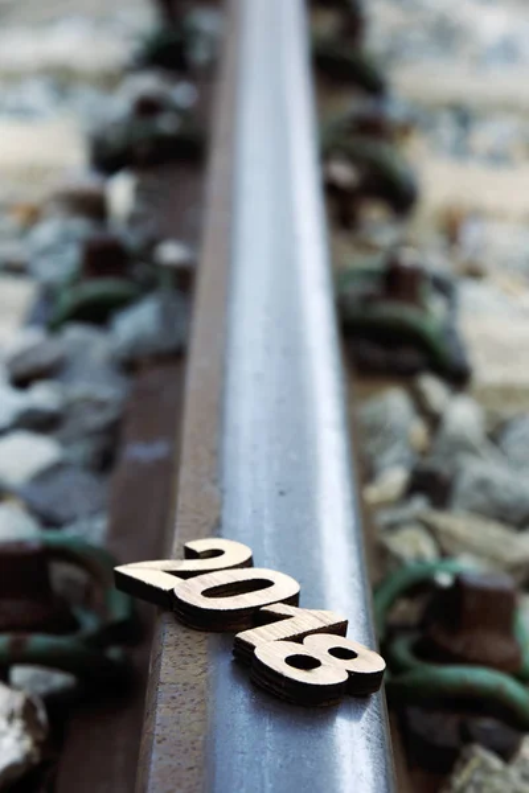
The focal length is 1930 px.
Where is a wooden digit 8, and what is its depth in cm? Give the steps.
Position in the image: (318, 669)
Opposite edges: (251, 669), (384, 669)
Size in the image = 384 − 251 = 133 px
True size ≈ 3.8 cm
Depth = focal length × true size ÷ size in the image = 1930 × 3.8 ÷ 133 = 55.1 cm
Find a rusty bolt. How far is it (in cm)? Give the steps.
Position in the image: (475, 623)
Opposite edges: (452, 582), (505, 672)
Size in the image = √((505 − 452)² + (672 − 582)²) = 104 px
True size ≈ 4.0 cm
Depth = focal length × true size ÷ size in the image = 1930 × 4.0 ÷ 104 = 74.2 cm
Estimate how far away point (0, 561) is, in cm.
72.8
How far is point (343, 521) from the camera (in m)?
0.662
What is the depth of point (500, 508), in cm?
90.7
